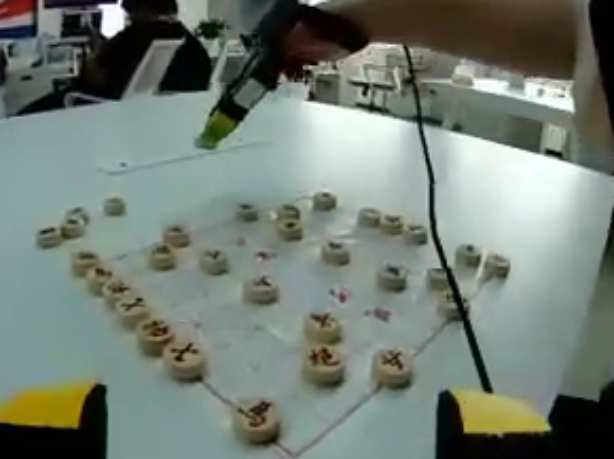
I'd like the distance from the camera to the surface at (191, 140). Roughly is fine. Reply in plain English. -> From the viewpoint of this photo, the surface at (191, 140) is 30 inches away.
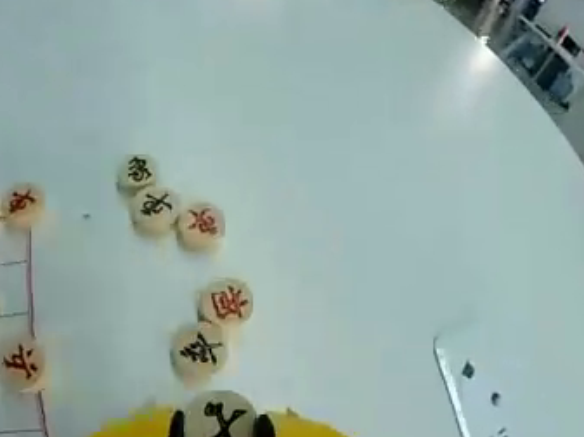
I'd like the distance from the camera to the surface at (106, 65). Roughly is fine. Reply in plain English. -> From the viewpoint of this photo, the surface at (106, 65) is 10 inches away.
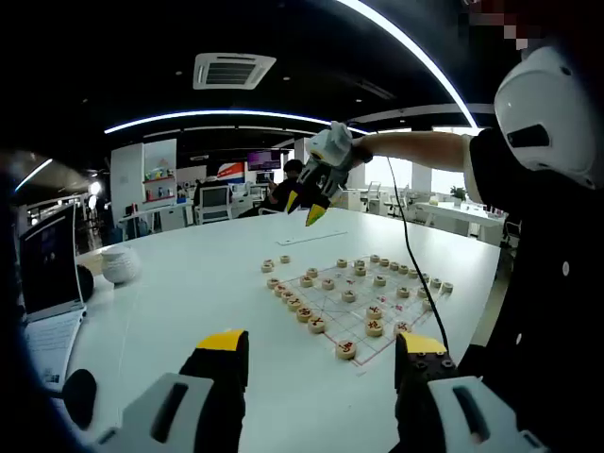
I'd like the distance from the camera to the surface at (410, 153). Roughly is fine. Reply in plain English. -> From the viewpoint of this photo, the surface at (410, 153) is 13 inches away.
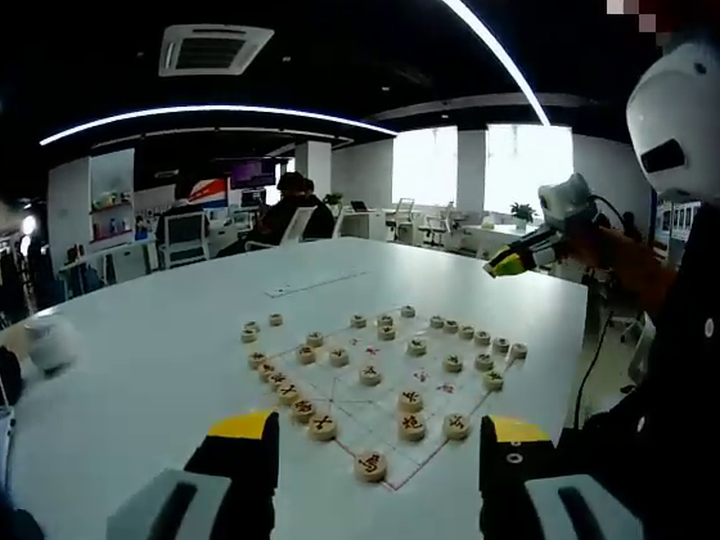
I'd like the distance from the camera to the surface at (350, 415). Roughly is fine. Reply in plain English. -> From the viewpoint of this photo, the surface at (350, 415) is 10 inches away.
